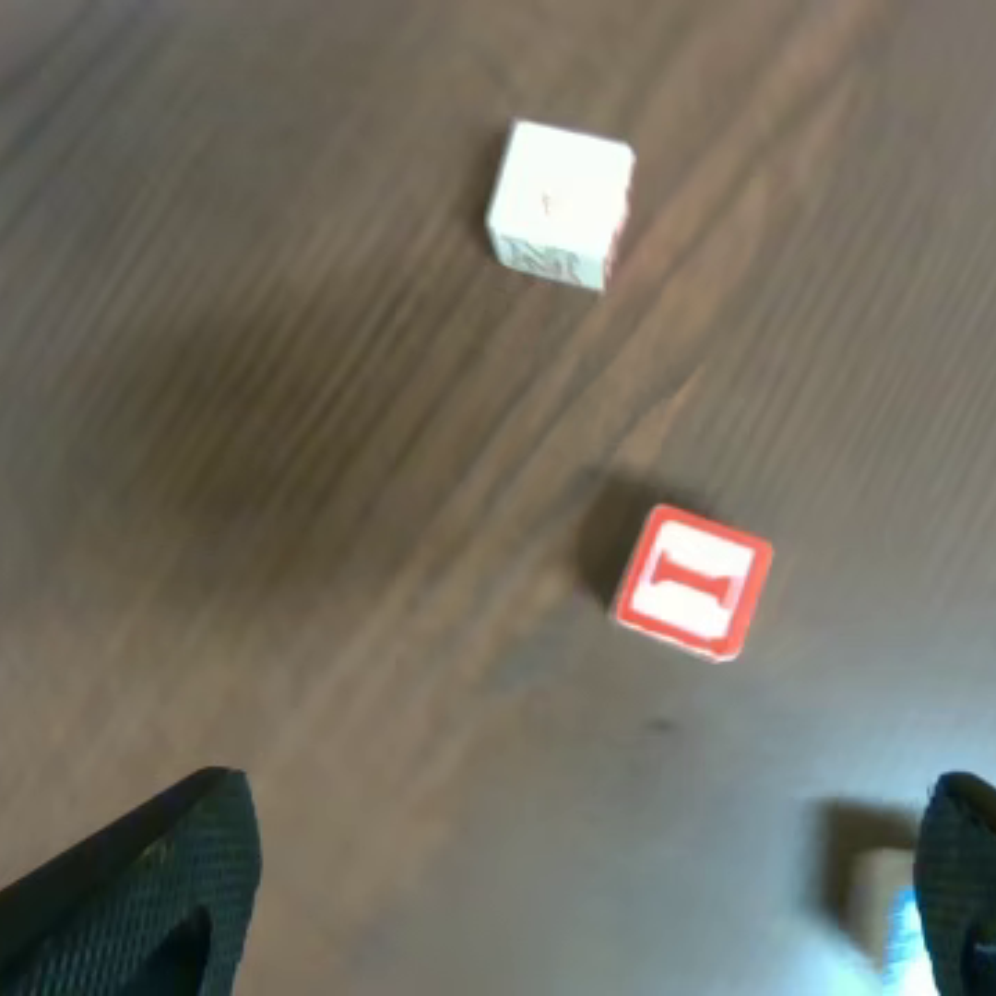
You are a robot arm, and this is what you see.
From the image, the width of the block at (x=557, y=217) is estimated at 0.033 meters.
